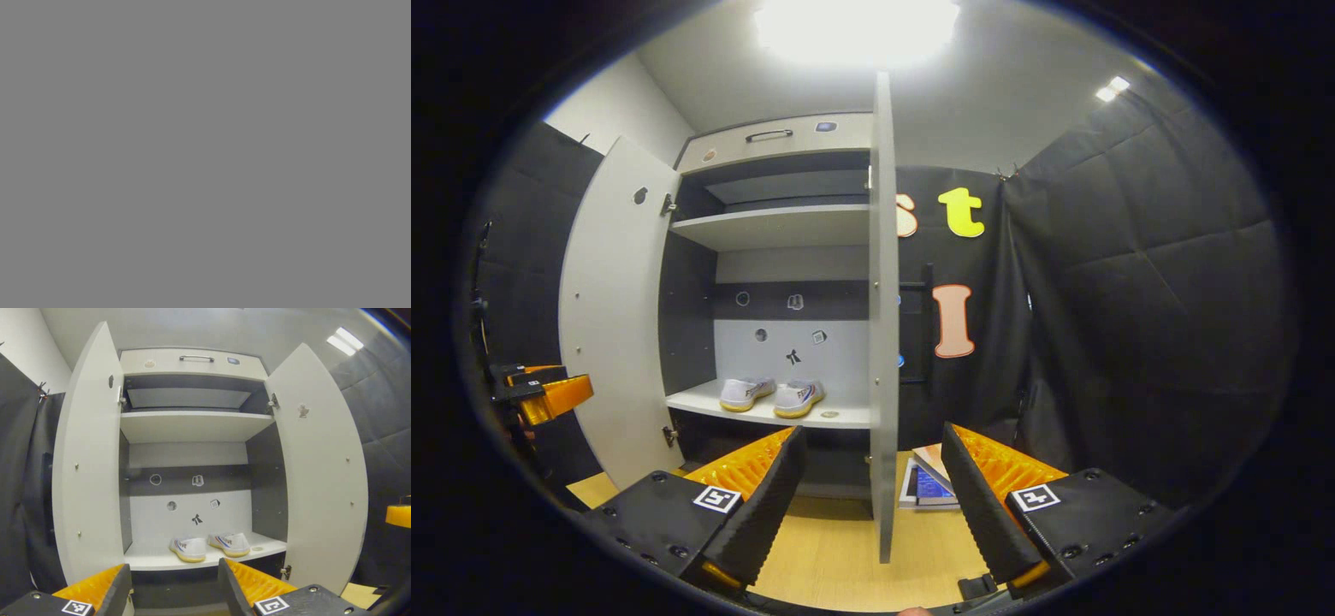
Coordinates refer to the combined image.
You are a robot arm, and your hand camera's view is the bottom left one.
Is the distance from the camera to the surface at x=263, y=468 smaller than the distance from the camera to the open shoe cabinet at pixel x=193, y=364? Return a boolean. False
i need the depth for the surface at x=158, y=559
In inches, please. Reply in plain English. The estimated depth of the surface at x=158, y=559 from the camera is 19 in.
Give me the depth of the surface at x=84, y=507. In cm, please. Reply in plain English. In this image, the depth of the surface at x=84, y=507 is roughly 22 cm.
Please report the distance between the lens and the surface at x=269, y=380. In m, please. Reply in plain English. The surface at x=269, y=380 lies at roughly 0.59 m from the camera.
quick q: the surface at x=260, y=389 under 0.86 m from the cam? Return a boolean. True
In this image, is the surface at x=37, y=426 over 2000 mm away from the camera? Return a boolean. False
